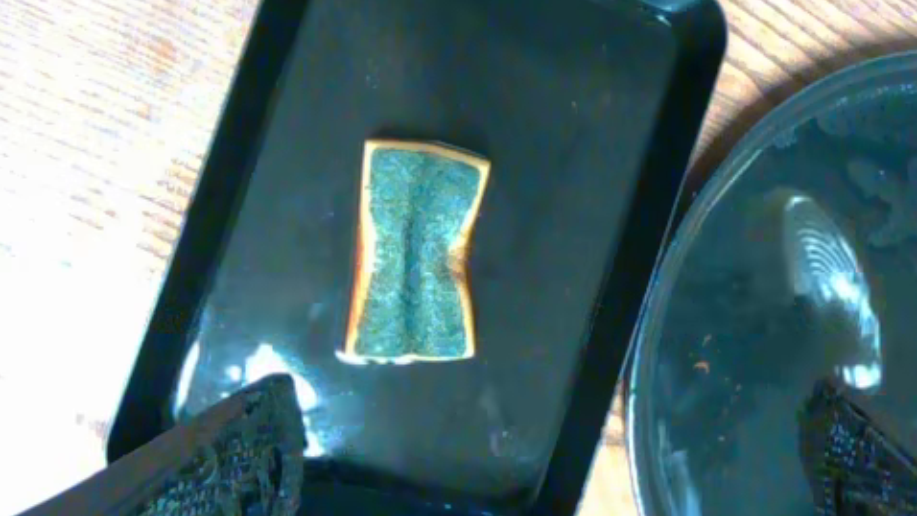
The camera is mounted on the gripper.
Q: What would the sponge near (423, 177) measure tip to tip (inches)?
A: 4 in
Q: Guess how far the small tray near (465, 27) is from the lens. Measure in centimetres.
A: 29 cm
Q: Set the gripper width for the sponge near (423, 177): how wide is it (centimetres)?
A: 5 cm
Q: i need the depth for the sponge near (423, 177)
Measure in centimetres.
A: 26 cm
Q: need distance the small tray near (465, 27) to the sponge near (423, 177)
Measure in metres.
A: 0.08 m
